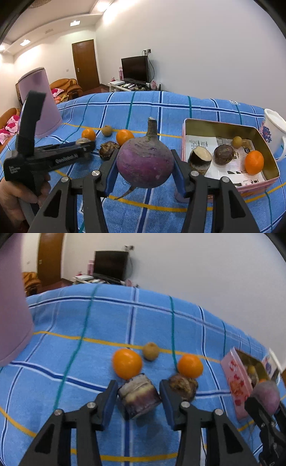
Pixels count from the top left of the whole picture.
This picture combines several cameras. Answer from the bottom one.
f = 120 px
**Could you estimate how much farther the spot at pixel 157,268 is from the camera than the small brown fruit near 150,351? Tell me briefly.**
by 0.975 metres

**Let me know the depth of the spot at pixel 169,433. Tell me briefly.**
I'd say 0.104 metres.

**For this photo, is the spot at pixel 148,402 or the dark wrinkled root near 183,387 closer to the camera? Tell me briefly.**
the spot at pixel 148,402

**Estimate how far from the lens the blue checked cloth near 84,366 is. Tell me briefly.**
I'd estimate 0.138 metres.

**Looking at this photo, what's the depth of the spot at pixel 136,372? Tell me briefly.**
0.137 metres or so.

**Between the spot at pixel 59,381 and the small brown fruit near 150,351, what's the distance? Tell me briefly.**
Somewhere around 0.131 metres.

**Which sits in front relative to the camera, the spot at pixel 117,366 or the spot at pixel 86,292? Tell me briefly.**
The spot at pixel 117,366 is closer.

